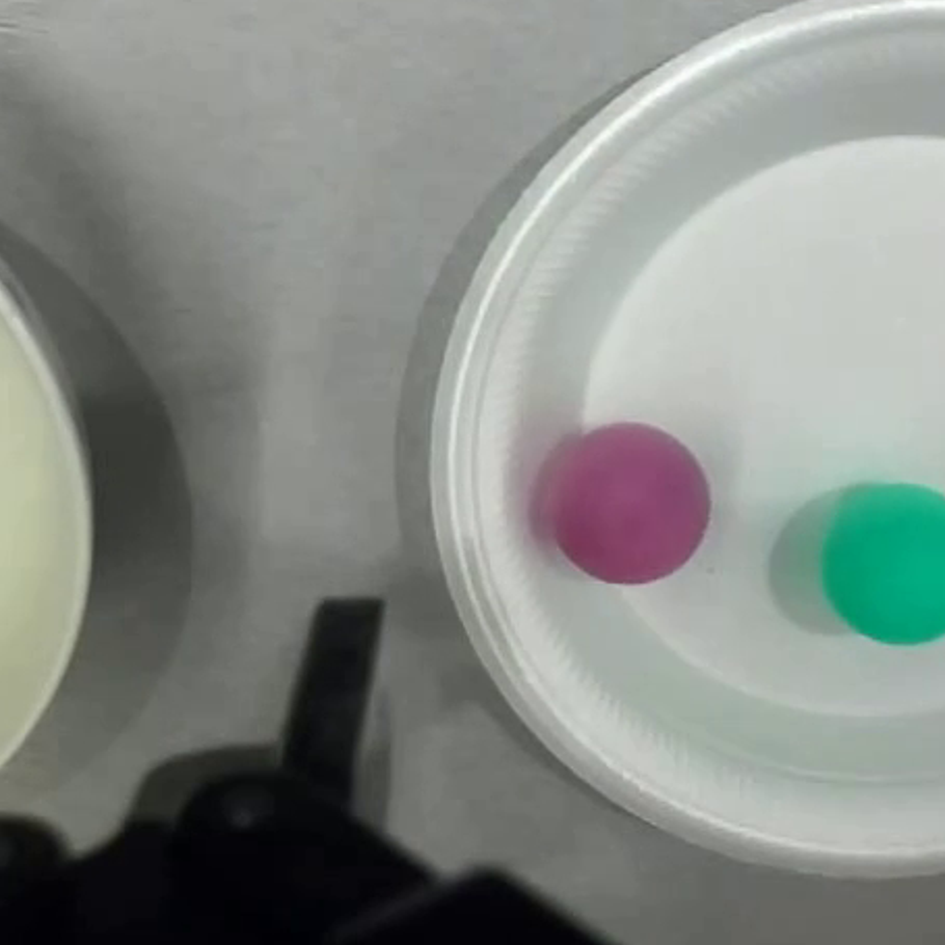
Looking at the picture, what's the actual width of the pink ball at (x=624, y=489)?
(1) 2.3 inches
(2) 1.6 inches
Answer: (2) 1.6 inches
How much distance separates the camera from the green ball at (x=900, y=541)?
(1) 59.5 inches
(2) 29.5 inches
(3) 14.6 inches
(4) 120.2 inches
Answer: (3) 14.6 inches
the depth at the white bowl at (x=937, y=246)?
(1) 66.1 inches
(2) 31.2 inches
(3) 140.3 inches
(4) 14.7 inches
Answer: (4) 14.7 inches
